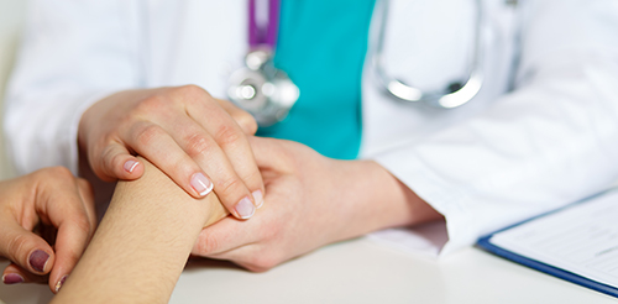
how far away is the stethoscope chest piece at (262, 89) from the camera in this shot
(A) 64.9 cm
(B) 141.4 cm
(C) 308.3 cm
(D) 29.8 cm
A

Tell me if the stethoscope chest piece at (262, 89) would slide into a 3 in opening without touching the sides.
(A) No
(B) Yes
B

